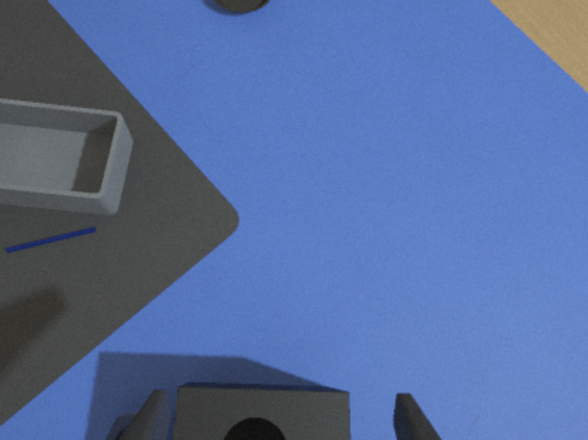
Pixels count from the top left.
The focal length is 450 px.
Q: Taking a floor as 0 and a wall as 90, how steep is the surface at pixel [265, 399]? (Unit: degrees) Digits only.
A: 0
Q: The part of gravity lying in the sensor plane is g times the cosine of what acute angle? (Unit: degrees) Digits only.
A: 71
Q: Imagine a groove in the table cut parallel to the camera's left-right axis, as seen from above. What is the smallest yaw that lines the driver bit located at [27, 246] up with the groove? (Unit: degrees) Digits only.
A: 17
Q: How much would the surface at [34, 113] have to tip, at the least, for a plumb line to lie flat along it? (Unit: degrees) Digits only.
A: 1
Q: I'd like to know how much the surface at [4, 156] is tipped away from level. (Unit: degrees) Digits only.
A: 0
